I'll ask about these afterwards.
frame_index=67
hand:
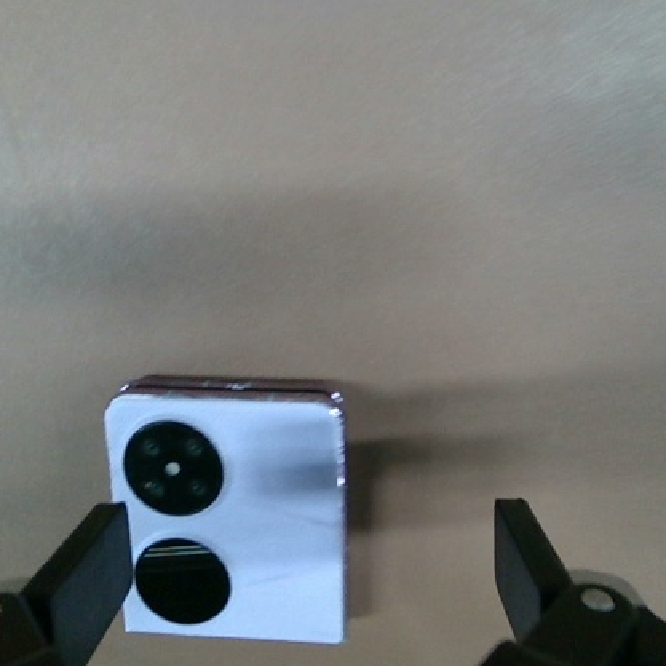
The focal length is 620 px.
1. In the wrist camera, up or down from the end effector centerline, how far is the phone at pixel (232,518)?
down 0.015 m
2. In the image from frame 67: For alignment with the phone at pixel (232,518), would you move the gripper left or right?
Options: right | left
left
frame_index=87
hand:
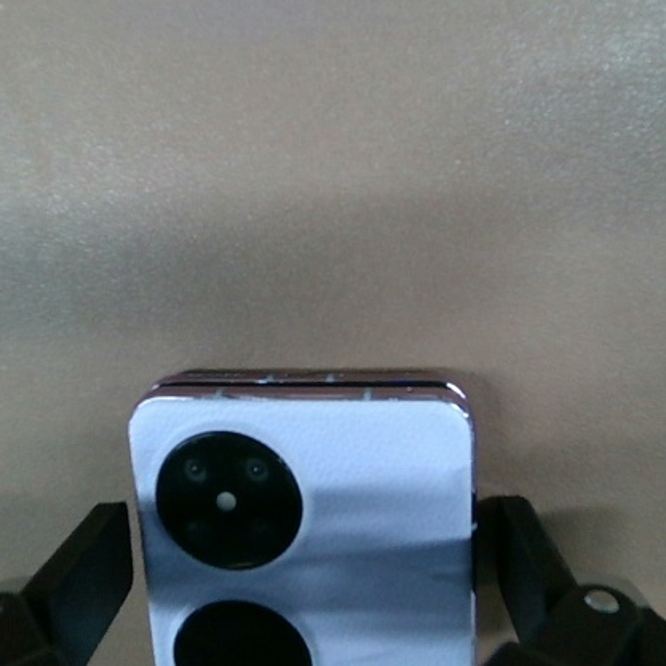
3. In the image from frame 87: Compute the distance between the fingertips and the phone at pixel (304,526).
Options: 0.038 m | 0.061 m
0.038 m
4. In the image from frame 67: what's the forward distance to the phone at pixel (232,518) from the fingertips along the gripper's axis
0.026 m
